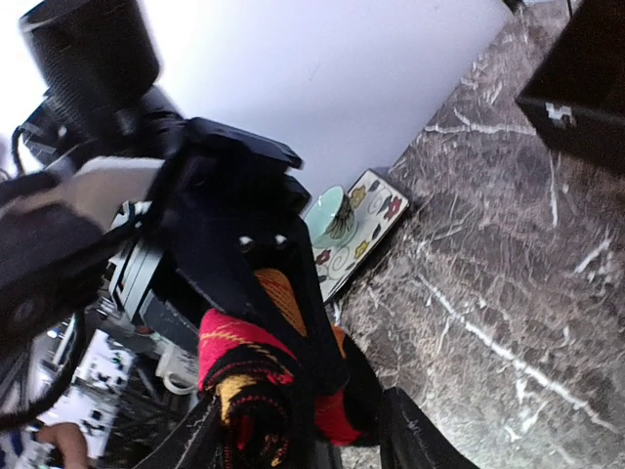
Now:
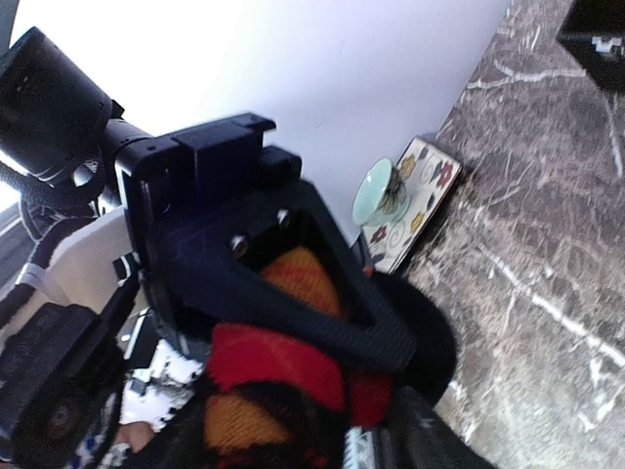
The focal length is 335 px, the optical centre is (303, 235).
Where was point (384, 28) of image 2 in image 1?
[356, 64]
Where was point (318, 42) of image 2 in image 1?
[292, 67]
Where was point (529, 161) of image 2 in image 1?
[474, 204]
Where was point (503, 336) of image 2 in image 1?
[436, 357]
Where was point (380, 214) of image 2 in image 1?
[327, 238]
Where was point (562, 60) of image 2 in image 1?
[517, 117]
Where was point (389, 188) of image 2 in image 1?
[338, 214]
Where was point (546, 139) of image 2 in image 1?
[492, 186]
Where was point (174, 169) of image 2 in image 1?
moved
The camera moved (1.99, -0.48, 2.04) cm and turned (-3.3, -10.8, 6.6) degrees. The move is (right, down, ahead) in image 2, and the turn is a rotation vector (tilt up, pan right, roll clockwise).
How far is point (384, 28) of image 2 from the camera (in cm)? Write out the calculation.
Same point in image 1: (356, 64)
Lens distortion: too large to triangulate
Depth by eye: about 48.9 cm
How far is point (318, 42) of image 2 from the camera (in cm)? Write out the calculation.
Same point in image 1: (292, 67)
Lens distortion: too large to triangulate
Depth by eye: about 51.1 cm
